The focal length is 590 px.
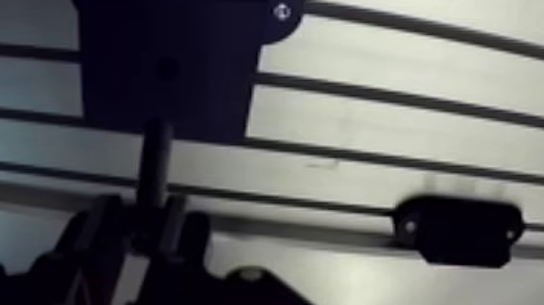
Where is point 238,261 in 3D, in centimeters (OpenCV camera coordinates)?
(-2.5, 8.0, 42.7)

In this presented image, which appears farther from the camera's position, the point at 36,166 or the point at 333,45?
the point at 36,166

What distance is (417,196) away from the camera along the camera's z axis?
0.397 meters

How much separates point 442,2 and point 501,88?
74 mm

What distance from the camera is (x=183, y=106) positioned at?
251mm

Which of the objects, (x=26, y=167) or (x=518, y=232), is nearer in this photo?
(x=26, y=167)

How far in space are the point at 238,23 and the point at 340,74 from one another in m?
0.115

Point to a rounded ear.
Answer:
(278,8)

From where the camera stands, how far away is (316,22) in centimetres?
30.2

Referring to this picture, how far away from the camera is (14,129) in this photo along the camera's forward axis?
355 mm

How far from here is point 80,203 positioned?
0.399 m

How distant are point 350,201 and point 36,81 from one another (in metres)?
0.219

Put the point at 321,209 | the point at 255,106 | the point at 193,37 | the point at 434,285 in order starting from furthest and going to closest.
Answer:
1. the point at 434,285
2. the point at 321,209
3. the point at 255,106
4. the point at 193,37

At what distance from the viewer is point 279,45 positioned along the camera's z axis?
0.312 metres

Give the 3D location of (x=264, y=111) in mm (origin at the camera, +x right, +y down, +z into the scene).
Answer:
(-4, -24, 345)

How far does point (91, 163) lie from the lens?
1.229 feet

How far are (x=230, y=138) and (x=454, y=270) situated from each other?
0.846 feet

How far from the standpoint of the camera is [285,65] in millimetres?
321
